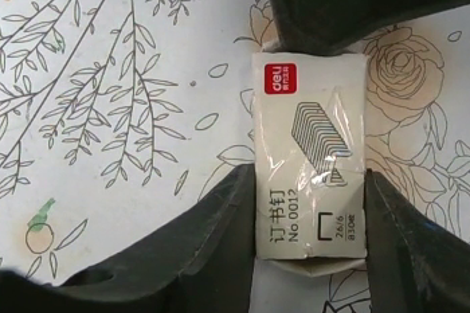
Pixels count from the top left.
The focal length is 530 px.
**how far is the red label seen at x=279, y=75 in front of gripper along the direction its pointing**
1.5 centimeters

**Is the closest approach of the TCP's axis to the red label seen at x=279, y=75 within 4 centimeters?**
Yep

